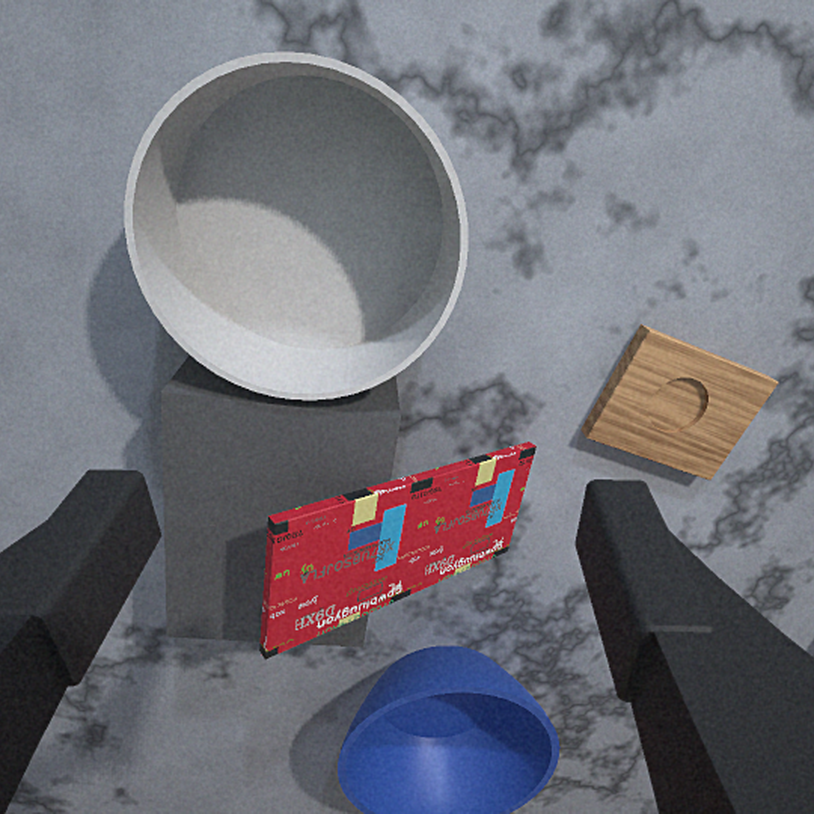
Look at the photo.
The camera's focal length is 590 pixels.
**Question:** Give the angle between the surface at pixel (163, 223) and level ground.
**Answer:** about 89 deg

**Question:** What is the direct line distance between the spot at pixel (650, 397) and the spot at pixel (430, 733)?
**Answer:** about 28.1 cm

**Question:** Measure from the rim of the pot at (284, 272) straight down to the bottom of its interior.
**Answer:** about 5.1 cm

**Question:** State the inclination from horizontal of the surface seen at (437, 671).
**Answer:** about 68 deg

